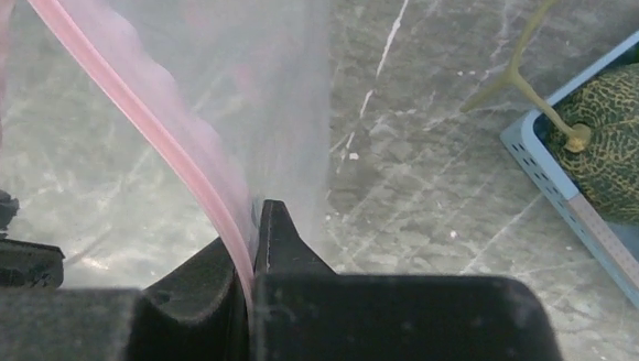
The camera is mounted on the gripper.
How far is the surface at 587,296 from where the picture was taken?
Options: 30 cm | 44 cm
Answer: 44 cm
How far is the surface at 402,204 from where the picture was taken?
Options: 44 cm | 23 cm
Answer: 44 cm
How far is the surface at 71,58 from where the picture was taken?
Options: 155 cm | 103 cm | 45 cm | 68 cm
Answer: 45 cm
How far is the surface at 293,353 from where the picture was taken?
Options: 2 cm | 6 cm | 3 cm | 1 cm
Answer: 3 cm
